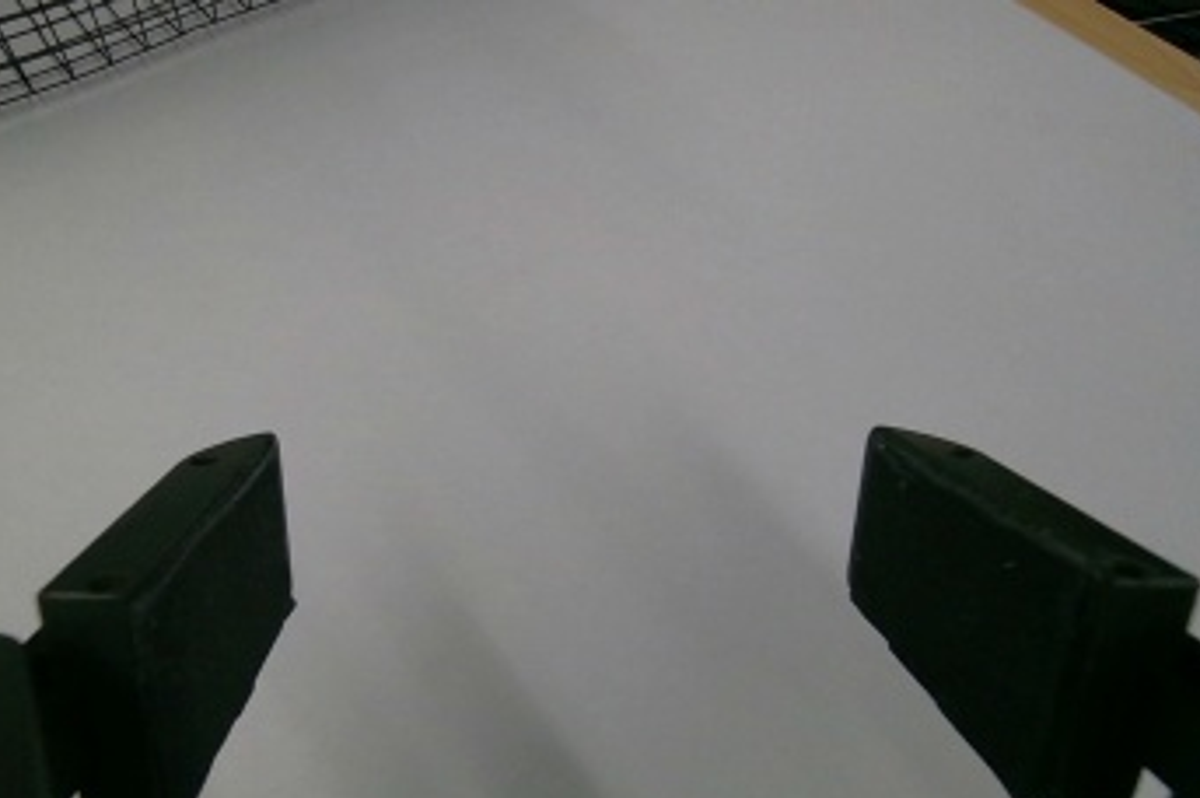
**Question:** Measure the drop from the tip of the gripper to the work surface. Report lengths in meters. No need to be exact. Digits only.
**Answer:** 0.07

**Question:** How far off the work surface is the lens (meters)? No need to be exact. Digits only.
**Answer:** 0.17

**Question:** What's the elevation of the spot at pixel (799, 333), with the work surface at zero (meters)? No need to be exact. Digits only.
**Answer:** 0.00

